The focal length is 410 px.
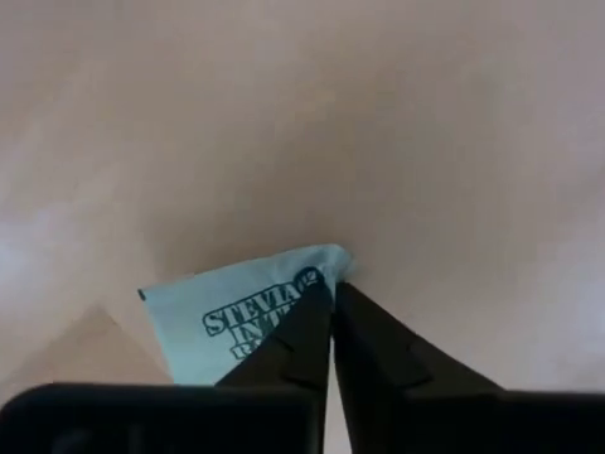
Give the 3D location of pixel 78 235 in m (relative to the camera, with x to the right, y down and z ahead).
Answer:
(-0.060, 0.002, 0.106)

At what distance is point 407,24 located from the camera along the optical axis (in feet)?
0.298

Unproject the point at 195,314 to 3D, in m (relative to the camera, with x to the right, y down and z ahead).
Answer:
(-0.030, 0.024, 0.112)

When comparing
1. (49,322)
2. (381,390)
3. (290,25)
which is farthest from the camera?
(49,322)

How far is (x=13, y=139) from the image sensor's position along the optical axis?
3.88 inches

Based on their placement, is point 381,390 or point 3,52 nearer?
point 381,390

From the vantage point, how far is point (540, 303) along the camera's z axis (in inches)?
4.34

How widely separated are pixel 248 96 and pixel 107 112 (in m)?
0.035

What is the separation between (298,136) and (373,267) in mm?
39

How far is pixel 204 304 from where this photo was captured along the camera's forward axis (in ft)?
0.366

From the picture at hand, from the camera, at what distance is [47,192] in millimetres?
102

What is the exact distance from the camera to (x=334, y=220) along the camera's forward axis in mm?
104

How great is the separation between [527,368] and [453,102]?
76 mm

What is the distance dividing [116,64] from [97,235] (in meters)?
0.044

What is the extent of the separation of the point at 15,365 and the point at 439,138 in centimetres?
13.7

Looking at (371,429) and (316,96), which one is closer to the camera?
(371,429)

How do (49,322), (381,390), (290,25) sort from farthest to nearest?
(49,322)
(290,25)
(381,390)

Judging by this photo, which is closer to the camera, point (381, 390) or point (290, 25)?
point (381, 390)

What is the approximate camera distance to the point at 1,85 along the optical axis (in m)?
0.095

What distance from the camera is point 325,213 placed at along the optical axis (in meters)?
0.104

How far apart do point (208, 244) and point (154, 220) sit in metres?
0.015

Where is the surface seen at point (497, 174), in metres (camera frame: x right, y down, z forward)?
(0.047, -0.013, 0.100)

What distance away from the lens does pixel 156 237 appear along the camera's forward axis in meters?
0.106
